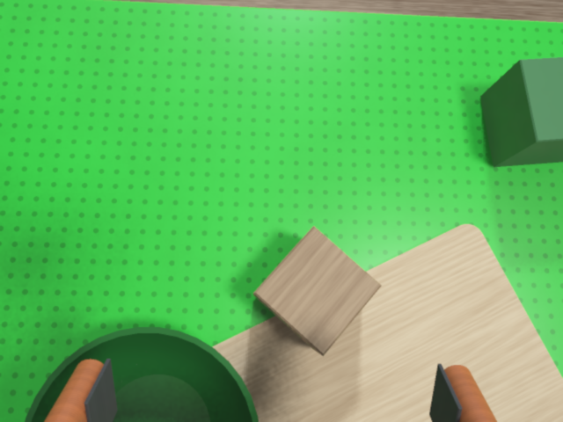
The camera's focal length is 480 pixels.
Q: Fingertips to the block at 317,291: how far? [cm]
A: 9.0 centimetres
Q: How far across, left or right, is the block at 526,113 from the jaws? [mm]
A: right by 138 millimetres
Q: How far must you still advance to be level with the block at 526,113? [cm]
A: 14.6 centimetres
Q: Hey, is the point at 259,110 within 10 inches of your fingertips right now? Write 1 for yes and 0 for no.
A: 1
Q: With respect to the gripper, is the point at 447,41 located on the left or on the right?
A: right
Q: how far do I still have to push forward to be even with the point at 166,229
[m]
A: 0.142 metres
